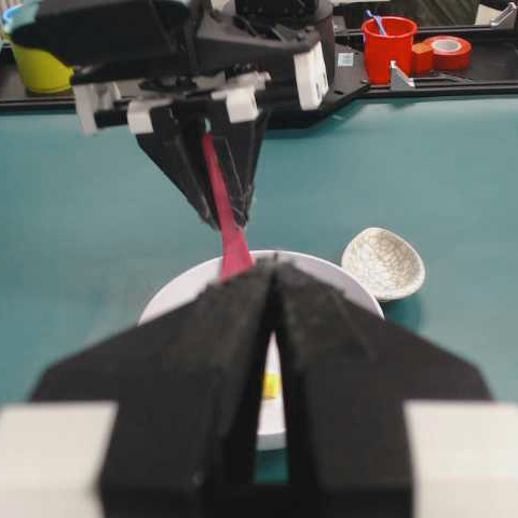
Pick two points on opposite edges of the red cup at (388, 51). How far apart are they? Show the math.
Actual span ≈ 5.4 cm
Endpoints: (364, 51), (411, 51)
Span in pixels = 411 − 364 = 47 px
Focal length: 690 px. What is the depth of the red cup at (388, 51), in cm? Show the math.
Distance from the camera = focal length × actual span / span in pixels = 690 × 5.4 / 47 = 79.3 cm
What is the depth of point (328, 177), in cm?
63.4
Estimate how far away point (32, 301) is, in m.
0.518
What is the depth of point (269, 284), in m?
0.104
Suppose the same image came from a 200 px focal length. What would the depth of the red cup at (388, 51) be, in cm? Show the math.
Distance from the camera = focal length × actual span / span in pixels = 200 × 5.4 / 47 = 23.0 cm
